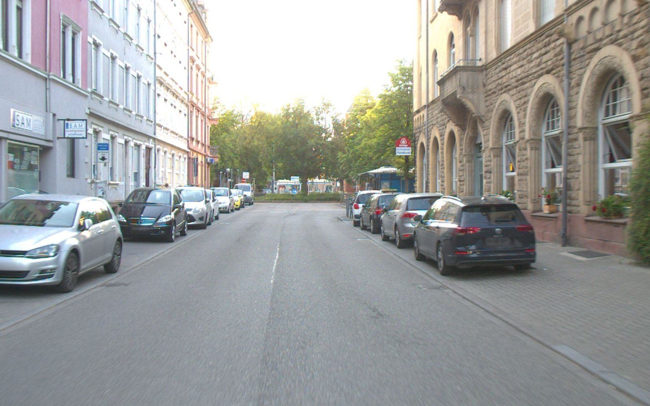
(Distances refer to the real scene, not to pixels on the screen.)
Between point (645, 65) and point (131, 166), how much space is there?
1067 inches

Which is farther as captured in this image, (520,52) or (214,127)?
(214,127)

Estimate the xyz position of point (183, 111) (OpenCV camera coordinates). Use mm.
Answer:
(-10986, -6791, 50786)

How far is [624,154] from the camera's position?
48.4 feet

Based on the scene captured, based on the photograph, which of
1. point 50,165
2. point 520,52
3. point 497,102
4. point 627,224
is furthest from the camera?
point 50,165

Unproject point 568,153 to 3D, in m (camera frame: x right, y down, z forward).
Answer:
(5.79, -1.12, 15.43)

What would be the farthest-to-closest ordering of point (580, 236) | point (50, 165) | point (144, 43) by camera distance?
point (144, 43) > point (50, 165) > point (580, 236)

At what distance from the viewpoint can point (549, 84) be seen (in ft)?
54.9

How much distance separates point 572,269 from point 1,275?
9643mm

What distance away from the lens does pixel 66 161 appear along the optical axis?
2364 centimetres

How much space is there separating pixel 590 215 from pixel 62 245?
11.0 meters

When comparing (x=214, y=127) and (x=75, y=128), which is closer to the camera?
(x=75, y=128)

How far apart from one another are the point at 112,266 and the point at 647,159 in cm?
1027

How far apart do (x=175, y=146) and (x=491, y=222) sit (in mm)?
37304

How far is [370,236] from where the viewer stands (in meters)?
22.9

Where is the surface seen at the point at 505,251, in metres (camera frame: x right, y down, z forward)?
(3.26, 0.83, 11.79)

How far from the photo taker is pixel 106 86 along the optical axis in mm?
29370

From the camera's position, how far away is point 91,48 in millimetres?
27217

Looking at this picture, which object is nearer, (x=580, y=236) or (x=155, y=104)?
(x=580, y=236)

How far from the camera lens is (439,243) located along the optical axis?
13.1 metres

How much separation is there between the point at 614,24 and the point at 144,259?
11.6m

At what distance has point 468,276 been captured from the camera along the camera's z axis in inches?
484

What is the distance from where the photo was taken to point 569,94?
15410 millimetres
